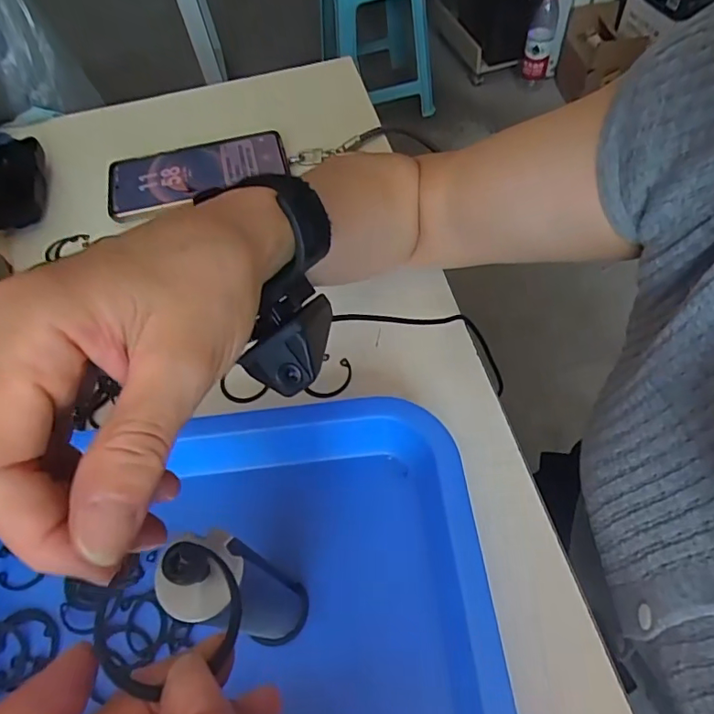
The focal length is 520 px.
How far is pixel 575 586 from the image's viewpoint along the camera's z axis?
0.912 ft

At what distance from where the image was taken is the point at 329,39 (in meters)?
1.99

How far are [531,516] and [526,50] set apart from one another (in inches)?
67.99

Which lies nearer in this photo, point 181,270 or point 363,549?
point 181,270

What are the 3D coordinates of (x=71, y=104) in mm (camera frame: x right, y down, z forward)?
(-328, -290, 597)

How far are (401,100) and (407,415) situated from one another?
1.63 m

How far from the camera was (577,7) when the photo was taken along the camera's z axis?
152.1cm

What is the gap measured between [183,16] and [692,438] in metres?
1.96

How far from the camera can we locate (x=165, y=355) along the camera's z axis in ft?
0.47

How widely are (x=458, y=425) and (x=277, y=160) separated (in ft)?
1.00

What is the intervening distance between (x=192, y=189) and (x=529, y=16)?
1538 mm

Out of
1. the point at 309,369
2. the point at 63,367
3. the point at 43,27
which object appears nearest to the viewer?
the point at 63,367

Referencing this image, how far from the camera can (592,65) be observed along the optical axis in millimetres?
1562

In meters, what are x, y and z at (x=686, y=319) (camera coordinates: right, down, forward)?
(0.134, -0.015, 0.211)

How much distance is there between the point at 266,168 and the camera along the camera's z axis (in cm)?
48.1

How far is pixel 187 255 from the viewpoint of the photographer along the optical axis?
0.15 metres

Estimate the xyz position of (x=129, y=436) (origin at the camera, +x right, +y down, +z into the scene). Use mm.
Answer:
(-59, 21, 135)

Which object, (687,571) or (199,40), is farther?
(199,40)

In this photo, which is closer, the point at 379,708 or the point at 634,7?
the point at 379,708

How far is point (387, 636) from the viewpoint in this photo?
0.921 feet

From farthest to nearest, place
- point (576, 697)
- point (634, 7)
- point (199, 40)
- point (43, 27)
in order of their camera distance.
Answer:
point (199, 40)
point (634, 7)
point (43, 27)
point (576, 697)

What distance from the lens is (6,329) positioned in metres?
0.13

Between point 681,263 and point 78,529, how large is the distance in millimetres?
237
